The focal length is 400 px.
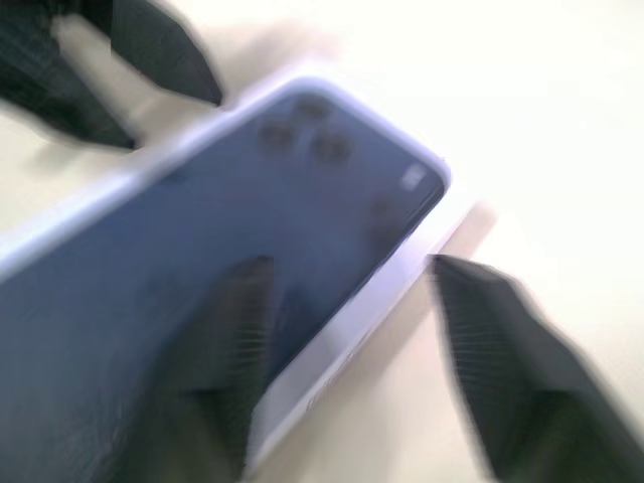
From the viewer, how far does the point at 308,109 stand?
0.510 ft

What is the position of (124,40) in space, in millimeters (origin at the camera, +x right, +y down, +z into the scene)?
(-69, -72, 141)

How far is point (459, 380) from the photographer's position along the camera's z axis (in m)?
0.081

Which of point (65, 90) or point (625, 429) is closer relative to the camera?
point (625, 429)

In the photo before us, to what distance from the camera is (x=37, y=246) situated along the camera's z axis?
118 millimetres

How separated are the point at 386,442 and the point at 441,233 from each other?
65mm

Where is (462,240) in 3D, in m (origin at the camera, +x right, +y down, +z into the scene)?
(0.052, 0.000, 0.141)

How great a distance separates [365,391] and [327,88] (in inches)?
4.70

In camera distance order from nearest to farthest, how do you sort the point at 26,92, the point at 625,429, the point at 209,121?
the point at 625,429, the point at 26,92, the point at 209,121

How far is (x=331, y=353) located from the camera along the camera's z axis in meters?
0.105

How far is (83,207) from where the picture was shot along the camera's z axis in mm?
129

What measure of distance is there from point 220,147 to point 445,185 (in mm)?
82

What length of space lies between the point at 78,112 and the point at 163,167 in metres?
0.034

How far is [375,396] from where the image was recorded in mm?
110

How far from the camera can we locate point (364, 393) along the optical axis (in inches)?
4.36

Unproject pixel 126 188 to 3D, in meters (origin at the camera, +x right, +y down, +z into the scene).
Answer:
(-0.065, -0.018, 0.136)

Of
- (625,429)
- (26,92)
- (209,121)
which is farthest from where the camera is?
(209,121)

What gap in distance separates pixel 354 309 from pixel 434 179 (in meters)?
0.060

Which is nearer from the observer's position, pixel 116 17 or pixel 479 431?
pixel 479 431

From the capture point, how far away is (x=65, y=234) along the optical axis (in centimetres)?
12.0

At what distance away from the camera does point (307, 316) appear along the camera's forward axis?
10.9 cm

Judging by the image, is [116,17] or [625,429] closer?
[625,429]
